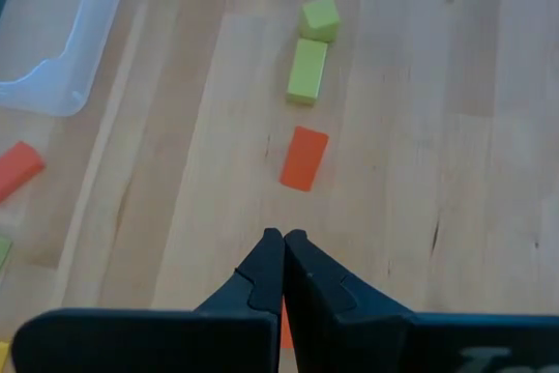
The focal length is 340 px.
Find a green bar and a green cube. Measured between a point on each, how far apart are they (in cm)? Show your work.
Green bar: at (307, 70), depth: about 33.1 cm
Green cube: at (319, 19), depth: about 32.8 cm
Offset in the image plane: about 5.2 cm
Depth offset = 33.1 - 32.8 = 0.3 cm
Total distance = sqrt(offset in the image plane^2 + depth offset^2) = sqrt(5.2^2 + 0.3^2) = 5.2 cm
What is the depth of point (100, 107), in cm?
34.2
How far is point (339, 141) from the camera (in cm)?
32.5
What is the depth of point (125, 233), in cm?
31.2
